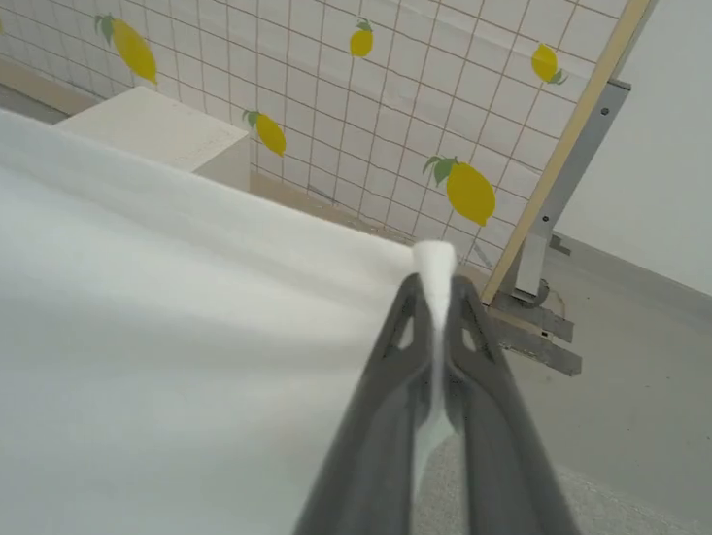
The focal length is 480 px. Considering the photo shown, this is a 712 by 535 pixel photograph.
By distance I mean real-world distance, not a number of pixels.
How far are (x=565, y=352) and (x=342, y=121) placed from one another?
532mm

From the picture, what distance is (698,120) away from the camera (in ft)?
2.124

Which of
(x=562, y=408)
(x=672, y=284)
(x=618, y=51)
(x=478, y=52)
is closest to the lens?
(x=618, y=51)

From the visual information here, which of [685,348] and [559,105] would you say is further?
[685,348]

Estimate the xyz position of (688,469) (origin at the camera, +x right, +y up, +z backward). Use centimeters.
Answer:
(50.7, -31.1, -68.0)

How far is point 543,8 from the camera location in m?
0.502

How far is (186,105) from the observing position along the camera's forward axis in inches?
33.18

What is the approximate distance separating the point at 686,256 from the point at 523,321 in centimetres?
32.0

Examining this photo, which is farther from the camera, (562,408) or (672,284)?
(672,284)

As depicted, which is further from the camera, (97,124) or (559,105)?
(97,124)

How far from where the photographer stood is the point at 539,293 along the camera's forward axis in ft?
2.592

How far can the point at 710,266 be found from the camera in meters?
0.780

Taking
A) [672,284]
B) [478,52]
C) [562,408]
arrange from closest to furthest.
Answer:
[478,52] < [562,408] < [672,284]

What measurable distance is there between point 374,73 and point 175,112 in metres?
0.375

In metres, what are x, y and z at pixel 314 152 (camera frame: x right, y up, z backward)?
(-0.066, 0.186, -0.782)

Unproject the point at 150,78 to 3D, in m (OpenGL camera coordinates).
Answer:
(-0.347, 0.322, -0.841)

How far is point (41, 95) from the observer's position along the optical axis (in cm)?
100.4

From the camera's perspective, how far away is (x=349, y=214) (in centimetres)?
82.7

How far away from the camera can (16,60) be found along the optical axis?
38.11 inches

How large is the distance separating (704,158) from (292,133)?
2.148 feet

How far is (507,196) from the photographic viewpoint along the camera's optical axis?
67.0 centimetres

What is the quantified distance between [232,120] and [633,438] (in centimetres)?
82.4

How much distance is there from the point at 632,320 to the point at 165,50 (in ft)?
3.132
